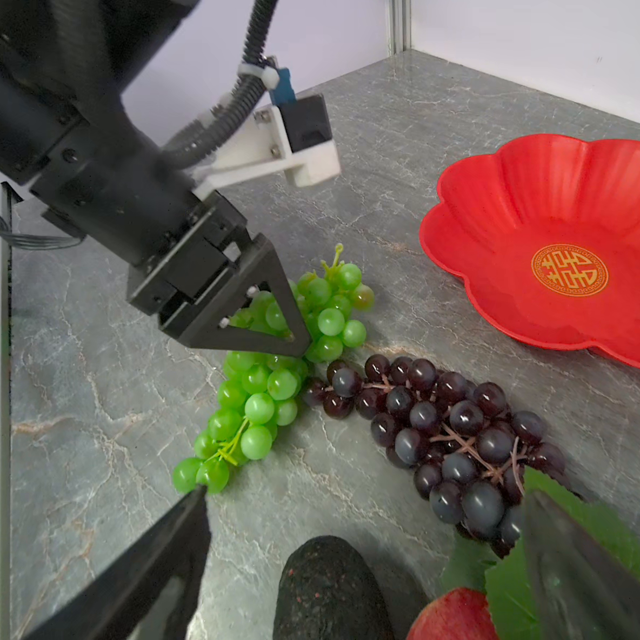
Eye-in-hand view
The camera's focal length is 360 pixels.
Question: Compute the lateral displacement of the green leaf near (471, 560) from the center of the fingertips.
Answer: 60mm to the right

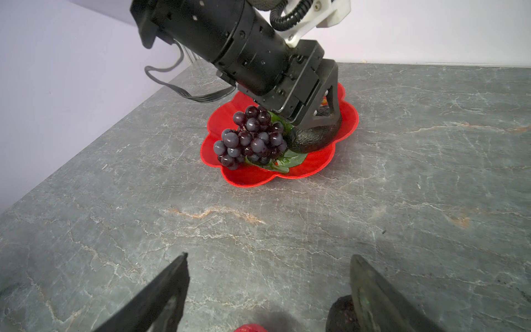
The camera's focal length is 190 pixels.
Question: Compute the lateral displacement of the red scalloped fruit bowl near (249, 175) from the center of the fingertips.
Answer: 24mm to the left

